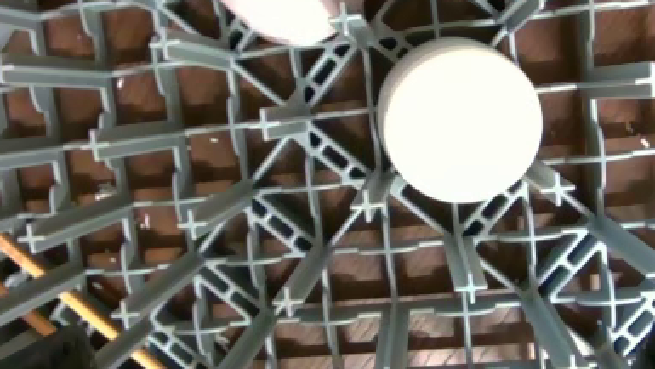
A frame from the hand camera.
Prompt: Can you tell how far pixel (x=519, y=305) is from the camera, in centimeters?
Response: about 30.5 cm

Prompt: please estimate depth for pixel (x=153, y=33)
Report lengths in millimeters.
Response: about 318 mm

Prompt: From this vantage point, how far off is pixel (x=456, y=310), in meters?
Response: about 0.302 m

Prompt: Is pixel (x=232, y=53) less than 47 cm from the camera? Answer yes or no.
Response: yes

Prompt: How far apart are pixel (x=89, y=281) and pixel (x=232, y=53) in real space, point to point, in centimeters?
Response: about 16.8 cm

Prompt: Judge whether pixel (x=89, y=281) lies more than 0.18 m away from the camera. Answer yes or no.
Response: yes

